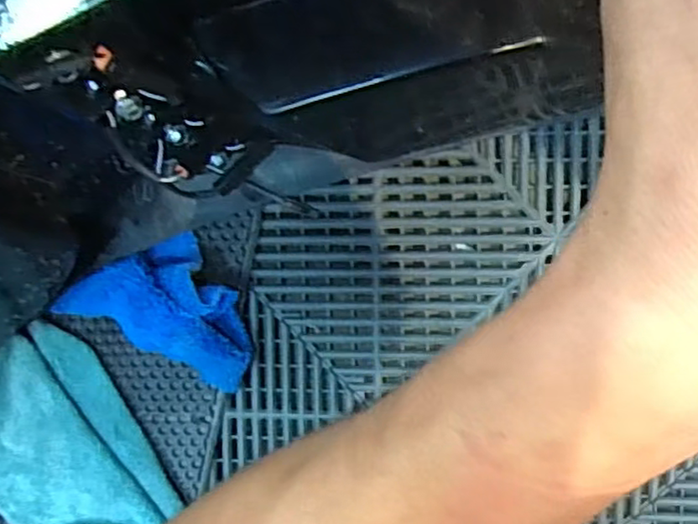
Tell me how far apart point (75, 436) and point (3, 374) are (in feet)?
0.238

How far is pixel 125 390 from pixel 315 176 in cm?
23.0

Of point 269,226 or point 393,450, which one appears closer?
point 393,450

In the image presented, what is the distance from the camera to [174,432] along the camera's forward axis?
0.546 metres

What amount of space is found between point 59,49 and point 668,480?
46.2cm

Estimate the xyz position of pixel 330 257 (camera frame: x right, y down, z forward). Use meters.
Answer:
(-0.012, -0.001, 0.536)

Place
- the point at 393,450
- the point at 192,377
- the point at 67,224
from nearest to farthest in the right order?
the point at 393,450, the point at 67,224, the point at 192,377

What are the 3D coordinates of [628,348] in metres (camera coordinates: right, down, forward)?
(0.047, 0.014, 0.102)

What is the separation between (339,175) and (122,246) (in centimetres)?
17.8

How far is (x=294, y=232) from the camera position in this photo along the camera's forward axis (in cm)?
54.1

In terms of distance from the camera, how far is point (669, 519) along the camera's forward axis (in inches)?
17.86

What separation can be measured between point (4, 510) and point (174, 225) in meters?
0.272

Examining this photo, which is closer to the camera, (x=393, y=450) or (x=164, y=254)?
(x=393, y=450)

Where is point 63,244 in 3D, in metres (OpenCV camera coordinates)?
(-0.193, -0.007, 0.493)

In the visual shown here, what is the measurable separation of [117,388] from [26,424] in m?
0.073

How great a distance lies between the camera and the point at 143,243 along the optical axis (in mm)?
555

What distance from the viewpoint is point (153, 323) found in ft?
1.661

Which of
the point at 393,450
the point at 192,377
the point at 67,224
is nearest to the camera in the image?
the point at 393,450

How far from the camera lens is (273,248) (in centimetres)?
54.4

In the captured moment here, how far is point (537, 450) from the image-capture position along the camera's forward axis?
0.119 meters

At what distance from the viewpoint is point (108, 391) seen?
0.552 metres

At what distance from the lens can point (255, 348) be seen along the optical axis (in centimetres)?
54.1

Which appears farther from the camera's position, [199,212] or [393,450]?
[199,212]
